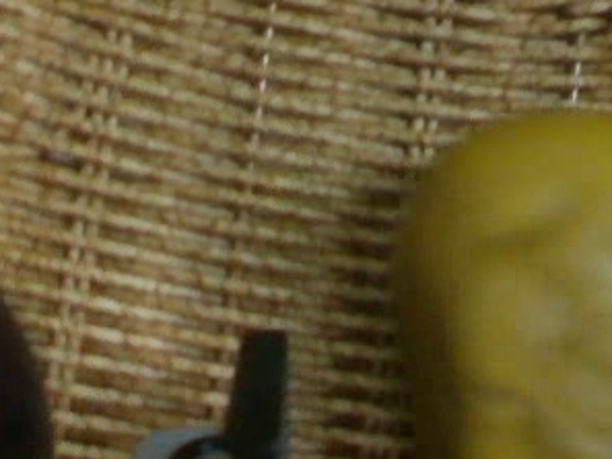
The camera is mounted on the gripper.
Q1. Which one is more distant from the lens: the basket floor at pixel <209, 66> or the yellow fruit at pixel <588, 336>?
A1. the basket floor

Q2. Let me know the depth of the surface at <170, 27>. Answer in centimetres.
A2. 24.2 centimetres

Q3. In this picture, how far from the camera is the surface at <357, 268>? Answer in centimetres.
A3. 23.9 centimetres

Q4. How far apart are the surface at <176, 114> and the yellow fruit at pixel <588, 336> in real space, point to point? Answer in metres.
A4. 0.096 metres

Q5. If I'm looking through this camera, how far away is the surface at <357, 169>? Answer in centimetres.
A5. 23.9 centimetres

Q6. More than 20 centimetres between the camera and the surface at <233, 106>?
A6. yes

